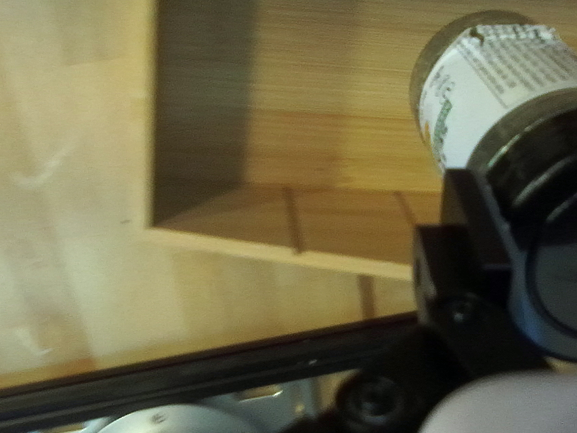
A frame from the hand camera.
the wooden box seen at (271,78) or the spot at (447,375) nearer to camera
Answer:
spot at (447,375)
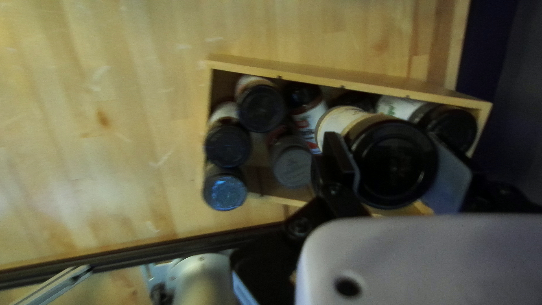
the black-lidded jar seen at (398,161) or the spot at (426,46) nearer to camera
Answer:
black-lidded jar seen at (398,161)
